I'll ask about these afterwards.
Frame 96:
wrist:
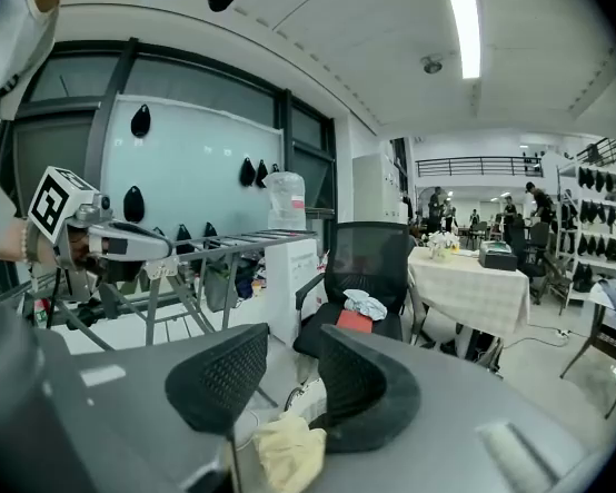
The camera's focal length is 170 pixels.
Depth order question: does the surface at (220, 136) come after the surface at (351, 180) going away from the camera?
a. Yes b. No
b
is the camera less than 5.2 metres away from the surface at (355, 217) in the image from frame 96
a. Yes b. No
a
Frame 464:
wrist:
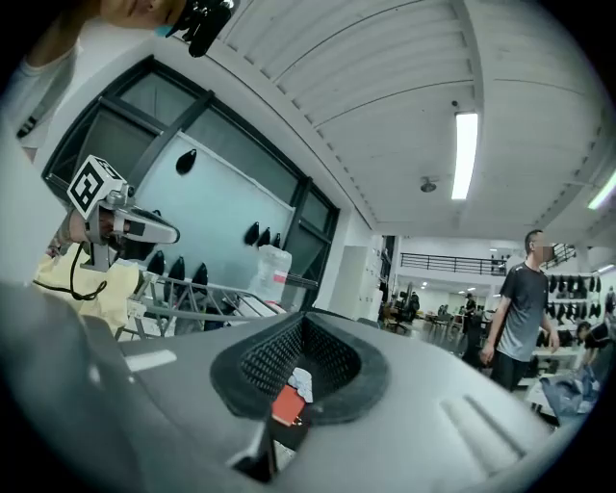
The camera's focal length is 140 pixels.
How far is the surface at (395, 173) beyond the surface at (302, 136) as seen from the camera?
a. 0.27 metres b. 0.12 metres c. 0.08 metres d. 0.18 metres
a
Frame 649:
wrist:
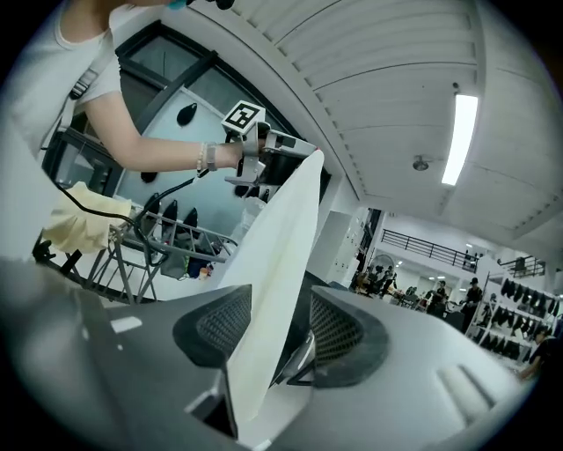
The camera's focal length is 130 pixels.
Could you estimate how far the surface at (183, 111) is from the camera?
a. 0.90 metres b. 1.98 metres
a
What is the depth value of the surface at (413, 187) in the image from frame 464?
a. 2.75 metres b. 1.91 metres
b
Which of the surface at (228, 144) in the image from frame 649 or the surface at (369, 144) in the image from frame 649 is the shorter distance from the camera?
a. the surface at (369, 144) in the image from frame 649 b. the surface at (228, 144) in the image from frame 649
b
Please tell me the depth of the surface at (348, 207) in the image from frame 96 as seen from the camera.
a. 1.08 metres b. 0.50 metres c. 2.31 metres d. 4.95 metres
c
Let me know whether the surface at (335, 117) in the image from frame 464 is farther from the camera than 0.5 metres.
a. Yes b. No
a
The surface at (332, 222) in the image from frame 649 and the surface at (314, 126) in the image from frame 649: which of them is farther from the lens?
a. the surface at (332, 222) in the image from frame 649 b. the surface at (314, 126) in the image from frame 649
a
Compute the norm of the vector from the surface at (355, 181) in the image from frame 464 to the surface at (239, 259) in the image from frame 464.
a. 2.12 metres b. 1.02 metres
a
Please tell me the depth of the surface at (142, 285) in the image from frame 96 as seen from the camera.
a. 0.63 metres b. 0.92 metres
b
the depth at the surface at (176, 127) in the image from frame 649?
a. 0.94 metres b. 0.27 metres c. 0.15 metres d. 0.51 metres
a
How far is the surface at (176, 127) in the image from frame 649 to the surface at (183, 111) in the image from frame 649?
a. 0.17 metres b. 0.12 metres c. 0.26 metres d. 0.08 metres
a
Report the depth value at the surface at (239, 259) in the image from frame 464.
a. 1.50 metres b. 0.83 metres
a
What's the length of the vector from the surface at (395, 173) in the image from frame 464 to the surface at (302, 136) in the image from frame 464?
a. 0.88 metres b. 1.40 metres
b
